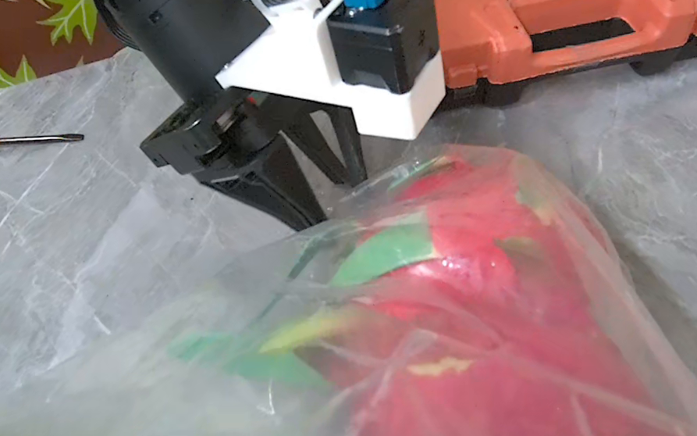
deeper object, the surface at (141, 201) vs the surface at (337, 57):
the surface at (141, 201)
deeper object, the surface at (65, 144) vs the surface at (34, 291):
the surface at (65, 144)
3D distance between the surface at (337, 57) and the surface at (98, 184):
25 cm
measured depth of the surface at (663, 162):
35 cm
